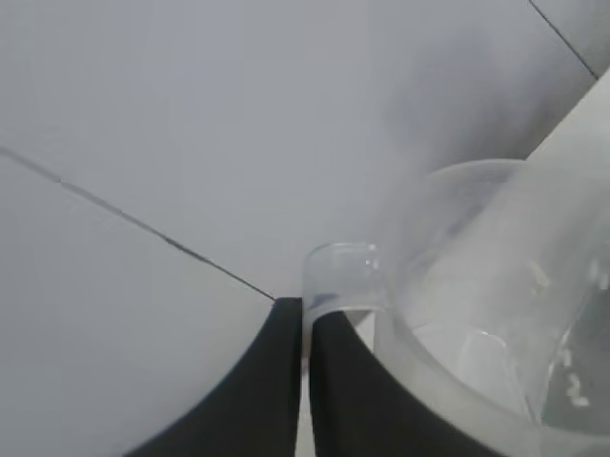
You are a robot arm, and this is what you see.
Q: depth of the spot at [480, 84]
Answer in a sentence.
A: Seen from the camera, the spot at [480, 84] lies at a depth of 47.9 cm.
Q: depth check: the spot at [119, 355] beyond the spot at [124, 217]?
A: Yes.
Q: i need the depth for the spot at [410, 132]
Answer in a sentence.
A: The spot at [410, 132] sits 48.9 cm from the camera.
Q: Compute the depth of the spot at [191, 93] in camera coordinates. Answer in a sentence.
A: The spot at [191, 93] has a depth from the camera of 43.3 cm.
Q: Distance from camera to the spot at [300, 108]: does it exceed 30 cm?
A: Yes.
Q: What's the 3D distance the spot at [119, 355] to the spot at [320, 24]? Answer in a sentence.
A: A straight line from the spot at [119, 355] to the spot at [320, 24] would be 40.5 cm long.
